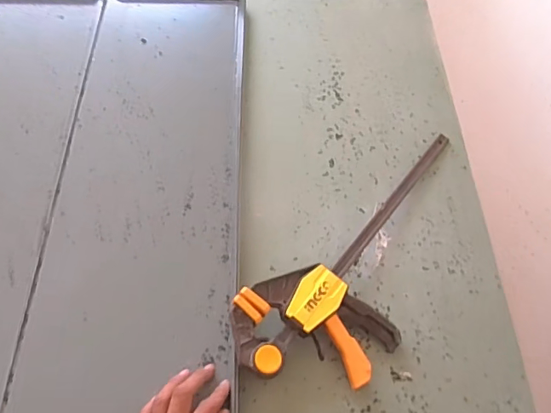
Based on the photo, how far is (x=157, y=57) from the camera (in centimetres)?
80.1

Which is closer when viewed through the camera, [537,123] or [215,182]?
[215,182]

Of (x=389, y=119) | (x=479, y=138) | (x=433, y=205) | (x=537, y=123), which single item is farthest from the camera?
(x=479, y=138)

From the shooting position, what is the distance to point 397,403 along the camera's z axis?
21.39 inches

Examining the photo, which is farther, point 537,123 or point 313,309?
point 537,123

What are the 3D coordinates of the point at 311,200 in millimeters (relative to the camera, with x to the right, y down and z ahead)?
(51, -9, 676)

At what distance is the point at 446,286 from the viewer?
0.615 metres

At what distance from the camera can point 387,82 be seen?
2.618 feet

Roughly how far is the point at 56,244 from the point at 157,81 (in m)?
0.307

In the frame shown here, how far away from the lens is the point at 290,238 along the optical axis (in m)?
0.645

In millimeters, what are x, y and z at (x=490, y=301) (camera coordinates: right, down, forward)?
(271, 119, 599)

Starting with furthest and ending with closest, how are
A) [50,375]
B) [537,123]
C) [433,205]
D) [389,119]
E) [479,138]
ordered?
[479,138]
[537,123]
[389,119]
[433,205]
[50,375]

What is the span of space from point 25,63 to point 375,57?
59.0cm

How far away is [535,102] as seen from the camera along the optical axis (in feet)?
3.714

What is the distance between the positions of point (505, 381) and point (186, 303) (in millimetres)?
386

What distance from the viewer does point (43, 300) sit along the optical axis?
58.8 cm

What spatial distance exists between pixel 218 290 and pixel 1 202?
12.89 inches

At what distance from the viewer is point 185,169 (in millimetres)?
690

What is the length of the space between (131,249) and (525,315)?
3.079 feet

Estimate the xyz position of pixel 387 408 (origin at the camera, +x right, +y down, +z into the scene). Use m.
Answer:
(0.127, 0.228, 0.540)

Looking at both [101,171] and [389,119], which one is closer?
[101,171]

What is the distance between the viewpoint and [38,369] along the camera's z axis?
54.3cm

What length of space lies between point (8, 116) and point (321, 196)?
0.489m
